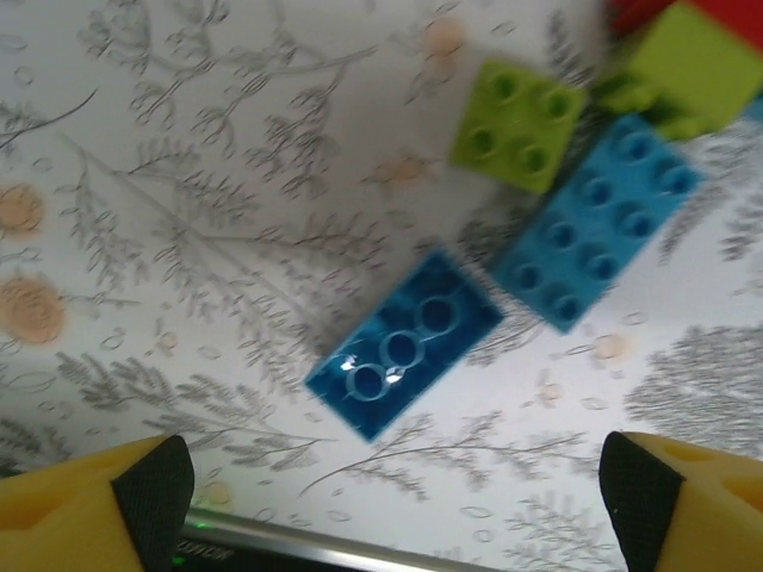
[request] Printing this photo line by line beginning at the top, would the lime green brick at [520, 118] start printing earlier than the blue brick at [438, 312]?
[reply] yes
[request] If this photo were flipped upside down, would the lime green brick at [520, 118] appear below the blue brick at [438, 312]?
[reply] yes
